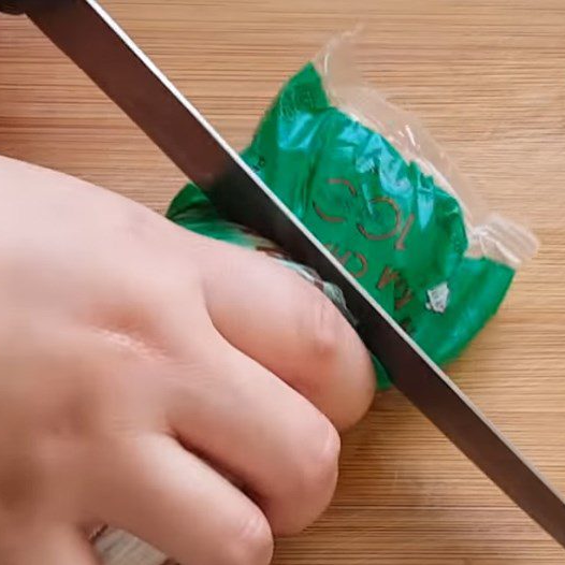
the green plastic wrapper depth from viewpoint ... 37 centimeters
